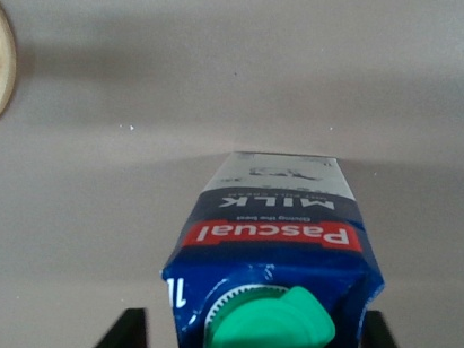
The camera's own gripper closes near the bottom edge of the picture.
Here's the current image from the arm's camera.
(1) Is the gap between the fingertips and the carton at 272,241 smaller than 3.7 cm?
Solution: no
